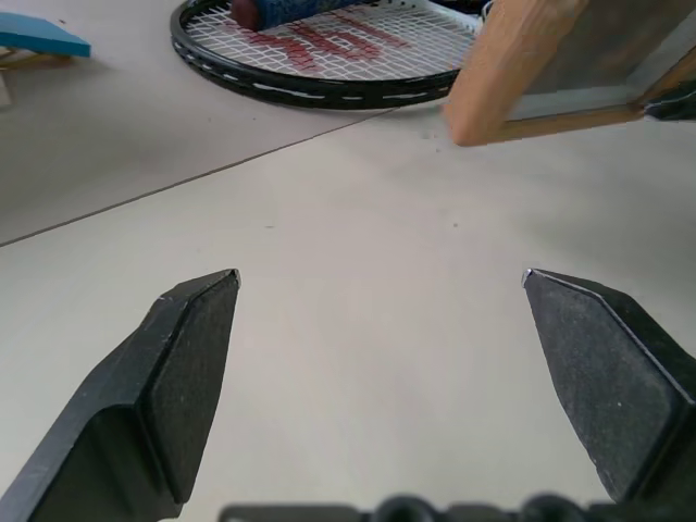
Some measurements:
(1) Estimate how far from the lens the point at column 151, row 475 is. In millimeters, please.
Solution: 64 millimeters
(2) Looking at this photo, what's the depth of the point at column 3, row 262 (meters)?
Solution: 0.168 meters
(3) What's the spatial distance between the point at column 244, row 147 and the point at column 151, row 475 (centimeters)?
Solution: 20.5 centimeters
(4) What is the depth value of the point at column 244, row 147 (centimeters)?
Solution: 24.3 centimeters
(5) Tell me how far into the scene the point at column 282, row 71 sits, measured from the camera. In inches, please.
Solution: 11.5 inches
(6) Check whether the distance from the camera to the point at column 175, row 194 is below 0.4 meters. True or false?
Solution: true
